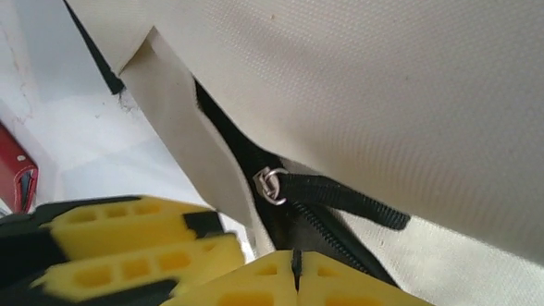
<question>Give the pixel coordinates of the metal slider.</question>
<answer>(270, 185)</answer>
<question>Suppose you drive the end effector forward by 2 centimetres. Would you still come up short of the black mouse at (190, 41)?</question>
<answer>I don't see any black mouse in this image.</answer>
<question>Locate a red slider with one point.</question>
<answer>I can't see the red slider here.</answer>
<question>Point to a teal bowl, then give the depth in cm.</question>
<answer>I can't answer that: there isn't a teal bowl in the photo.</answer>
